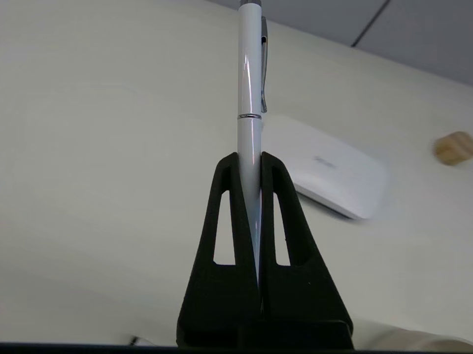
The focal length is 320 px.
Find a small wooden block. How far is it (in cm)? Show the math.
Position in the image: (455, 147)
Endpoints: (449, 134), (461, 162)
Apparent size = sqrt((461 - 449)^2 + (162 - 134)^2) = 30 px
Real size ≈ 3.3 cm
Depth = focal length * real size / apparent size = 320 * 3.3 / 30 = 35.2 cm
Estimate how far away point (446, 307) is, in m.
0.310
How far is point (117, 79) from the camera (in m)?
0.346
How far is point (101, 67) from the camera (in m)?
0.349
